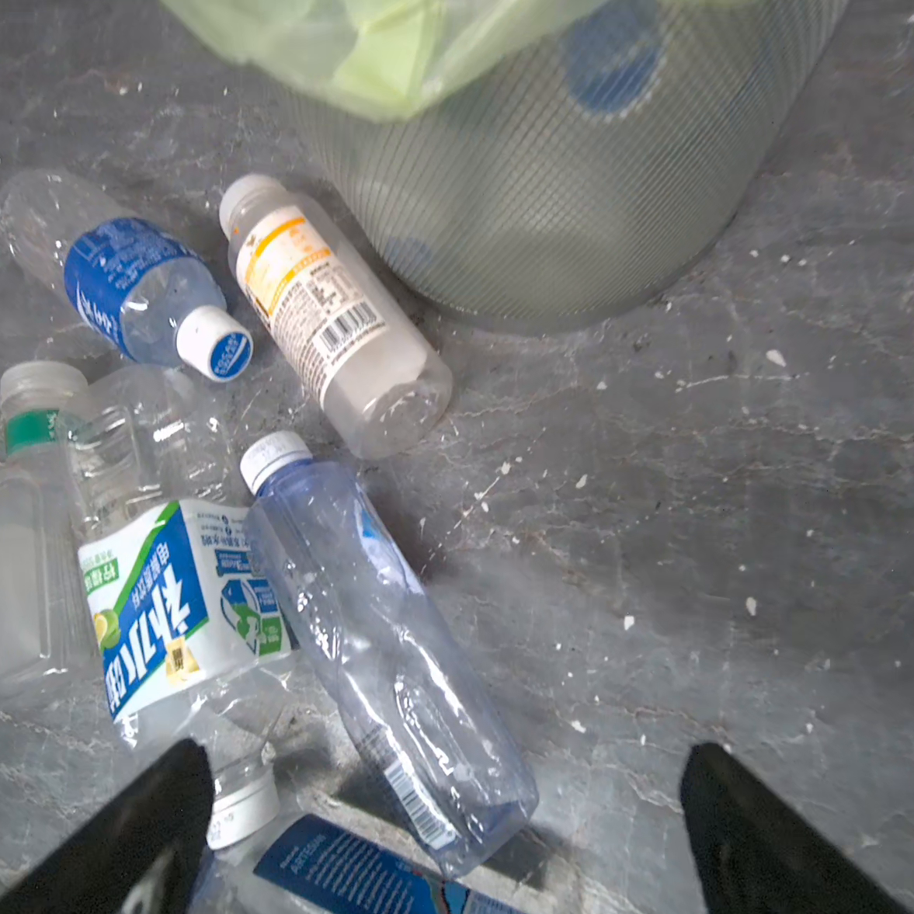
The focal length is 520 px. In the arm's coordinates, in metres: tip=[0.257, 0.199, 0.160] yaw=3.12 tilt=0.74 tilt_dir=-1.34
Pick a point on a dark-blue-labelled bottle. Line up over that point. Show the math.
Dark-blue-labelled bottle: pixel (350, 880)
Where the gripper would land: (516, 668)
Error right in the picture ≈ -0.059 m
Error up in the picture ≈ -0.065 m
Picture right, in the arm's axes = (cos(yaw), sin(yaw)) = (cos(3.12), sin(3.12)) = (-1.000, 0.022)
Picture up, in the arm's axes = (-sin(yaw), cos(yaw)) = (-0.022, -1.000)
Move = error right × picture right + error up × picture up = -0.059 × (-1.000, 0.022) + (-0.065) × (-0.022, -1.000) = (0.060, 0.064) m
Target = tip + move = (0.257, 0.199) + (0.060, 0.064) = (0.317, 0.263) m
Length of the move = √(0.060² + 0.064²) = 0.088 m
Lined up before the move (within 0.02 m)? 0.088 ≥ 0.02, so no
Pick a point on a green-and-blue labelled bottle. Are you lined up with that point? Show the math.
Green-and-blue labelled bottle: pixel (172, 596)
Where the gripper would land: (516, 668)
Error right in the picture ≈ -0.132 m
Error up in the picture ≈ 0.030 m
Picture right, in the arm's axes = (cos(yaw), sin(yaw)) = (cos(3.12), sin(3.12)) = (-1.000, 0.022)
Picture up, in the arm's axes = (-sin(yaw), cos(yaw)) = (-0.022, -1.000)
Move = error right × picture right + error up × picture up = -0.132 × (-1.000, 0.022) + 0.030 × (-0.022, -1.000) = (0.131, -0.033) m
Target = tip + move = (0.257, 0.199) + (0.131, -0.033) = (0.388, 0.166) m
Length of the move = √(0.131² + (-0.033)²) = 0.135 m
Lined up (within 0.02 m)? 0.135 ≥ 0.02, so no
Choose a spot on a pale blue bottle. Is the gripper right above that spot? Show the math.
Pale blue bottle: pixel (373, 630)
Where the gripper would land: (516, 668)
Error right in the picture ≈ -0.049 m
Error up in the picture ≈ 0.018 m
Picture right, in the arm's axes = (cos(yaw), sin(yaw)) = (cos(3.12), sin(3.12)) = (-1.000, 0.022)
Picture up, in the arm's axes = (-sin(yaw), cos(yaw)) = (-0.022, -1.000)
Move = error right × picture right + error up × picture up = -0.049 × (-1.000, 0.022) + 0.018 × (-0.022, -1.000) = (0.049, -0.019) m
Target = tip + move = (0.257, 0.199) + (0.049, -0.019) = (0.306, 0.180) m
Length of the move = √(0.049² + (-0.019)²) = 0.053 m
Lined up (within 0.02 m)? 0.053 ≥ 0.02, so no
